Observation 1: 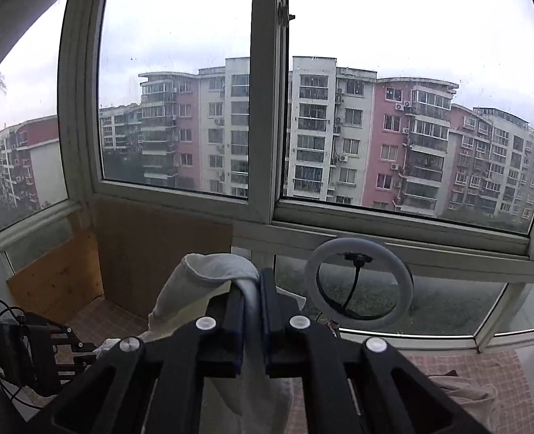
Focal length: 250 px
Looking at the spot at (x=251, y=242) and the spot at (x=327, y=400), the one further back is the spot at (x=251, y=242).
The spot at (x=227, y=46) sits 20.3 inches from the camera.
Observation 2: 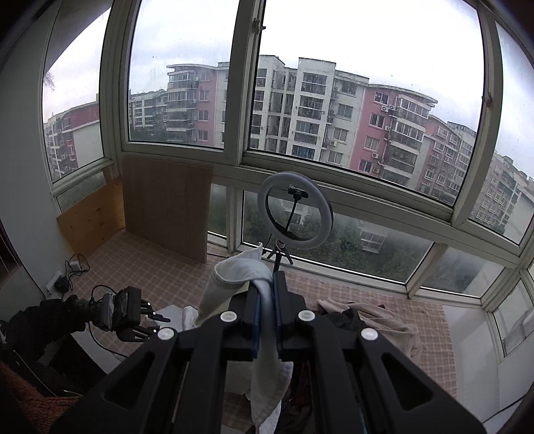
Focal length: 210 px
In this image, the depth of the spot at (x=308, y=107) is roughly 23.3 inches.
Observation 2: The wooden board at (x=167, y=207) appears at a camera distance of 33.2 inches.
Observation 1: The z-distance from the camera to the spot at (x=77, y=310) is 29.4 inches.
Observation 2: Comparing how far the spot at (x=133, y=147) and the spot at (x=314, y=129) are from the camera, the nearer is the spot at (x=314, y=129).
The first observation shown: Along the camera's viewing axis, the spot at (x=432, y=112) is 18.6 inches out.
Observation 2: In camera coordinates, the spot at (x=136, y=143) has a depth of 31.0 inches.
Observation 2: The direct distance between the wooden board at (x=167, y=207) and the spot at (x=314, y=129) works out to 27.2 inches.
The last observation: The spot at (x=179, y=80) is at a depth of 24.2 inches.
